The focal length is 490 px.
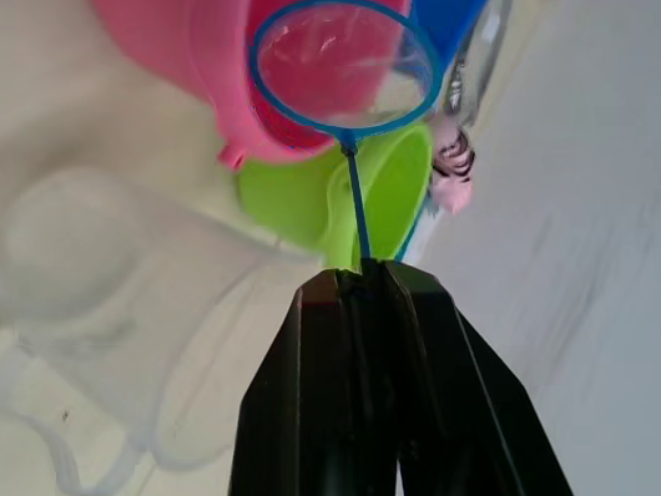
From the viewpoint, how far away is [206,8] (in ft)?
0.493

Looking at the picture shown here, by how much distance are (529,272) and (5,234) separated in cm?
68.7

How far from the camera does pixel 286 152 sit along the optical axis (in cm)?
19.2

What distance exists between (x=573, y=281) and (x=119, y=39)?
0.692 m

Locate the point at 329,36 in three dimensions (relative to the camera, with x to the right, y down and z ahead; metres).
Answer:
(0.000, -0.079, 0.180)

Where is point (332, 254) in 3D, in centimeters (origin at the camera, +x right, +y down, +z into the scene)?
(0.1, 0.4, 27.9)

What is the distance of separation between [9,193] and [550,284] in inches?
27.54

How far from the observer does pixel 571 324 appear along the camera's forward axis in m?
0.701

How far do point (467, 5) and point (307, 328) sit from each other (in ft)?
1.116

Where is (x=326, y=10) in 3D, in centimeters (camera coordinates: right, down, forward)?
(-0.2, -8.8, 17.9)

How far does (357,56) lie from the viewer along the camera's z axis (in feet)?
0.598

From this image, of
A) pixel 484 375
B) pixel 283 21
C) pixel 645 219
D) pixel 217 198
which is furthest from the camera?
pixel 645 219

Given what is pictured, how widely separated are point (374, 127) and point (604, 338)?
663 millimetres

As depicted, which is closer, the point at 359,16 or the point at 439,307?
the point at 439,307

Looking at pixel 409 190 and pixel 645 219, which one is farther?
pixel 645 219

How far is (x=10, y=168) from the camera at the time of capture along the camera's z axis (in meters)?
0.192

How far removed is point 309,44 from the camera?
0.580 ft

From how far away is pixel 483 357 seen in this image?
6.5 centimetres

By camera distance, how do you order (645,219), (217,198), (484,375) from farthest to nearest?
(645,219)
(217,198)
(484,375)

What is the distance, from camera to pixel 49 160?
0.203 meters

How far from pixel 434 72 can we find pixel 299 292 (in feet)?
0.460

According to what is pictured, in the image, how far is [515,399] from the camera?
62 mm

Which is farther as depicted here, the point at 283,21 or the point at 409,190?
the point at 409,190
